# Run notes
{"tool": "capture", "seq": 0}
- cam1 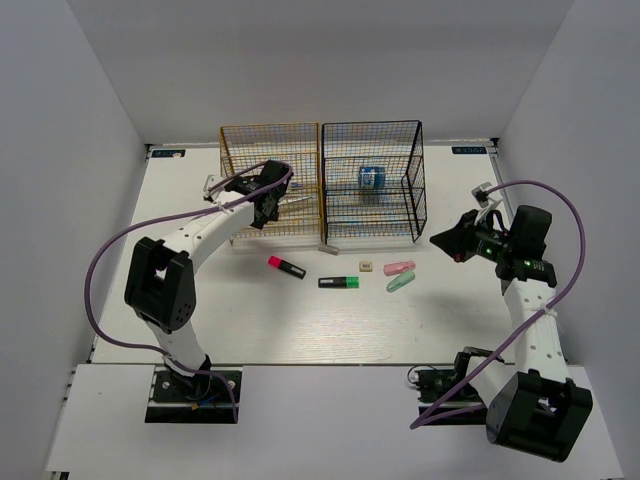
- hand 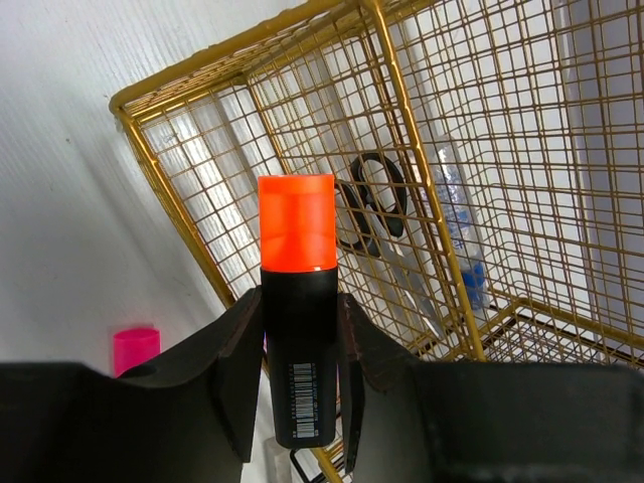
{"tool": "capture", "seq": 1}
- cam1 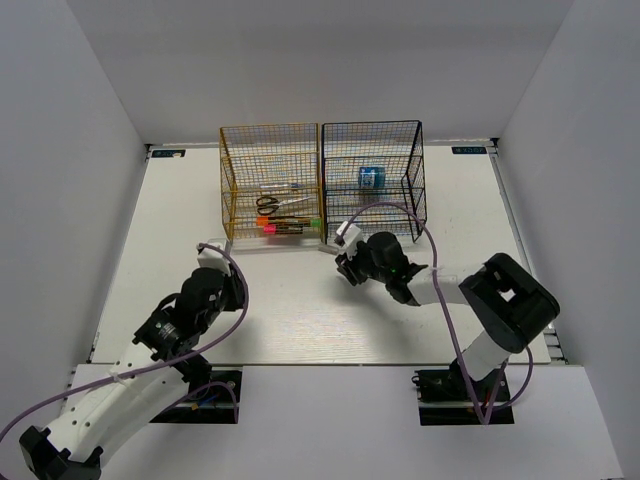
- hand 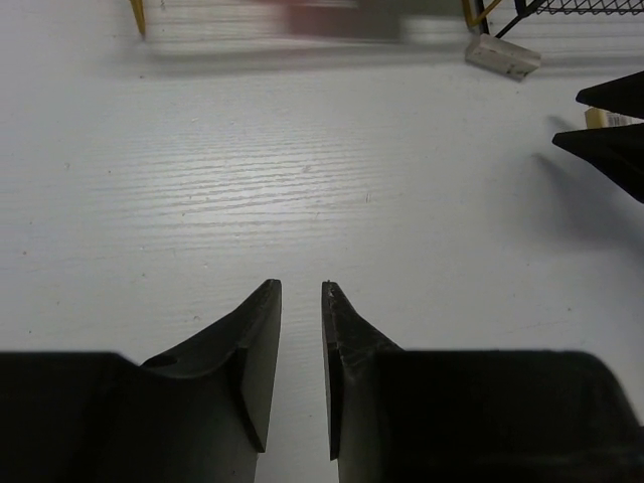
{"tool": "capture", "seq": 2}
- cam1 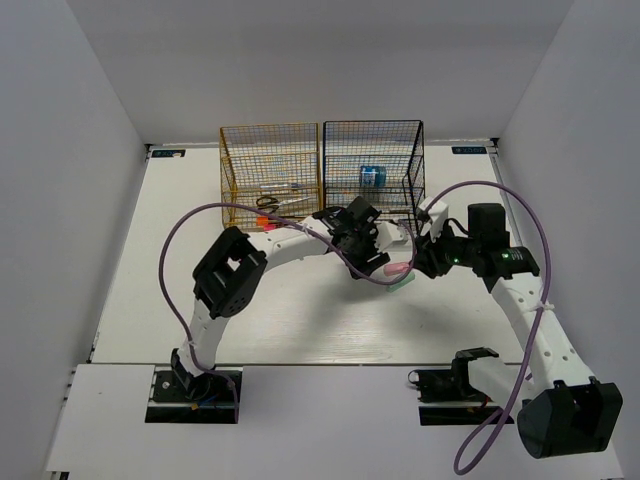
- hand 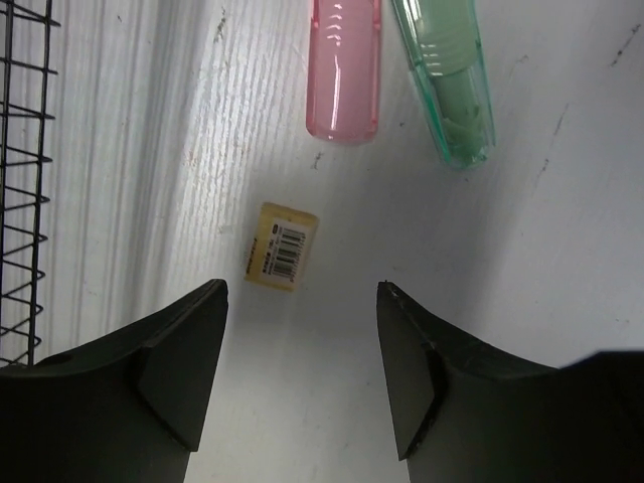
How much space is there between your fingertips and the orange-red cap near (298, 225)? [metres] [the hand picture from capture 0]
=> The fingertips are 0.031 meters from the orange-red cap near (298, 225).
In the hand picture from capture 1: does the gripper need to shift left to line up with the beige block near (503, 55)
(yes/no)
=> no
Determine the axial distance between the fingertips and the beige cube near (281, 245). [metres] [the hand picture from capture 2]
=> Approx. 0.019 meters.
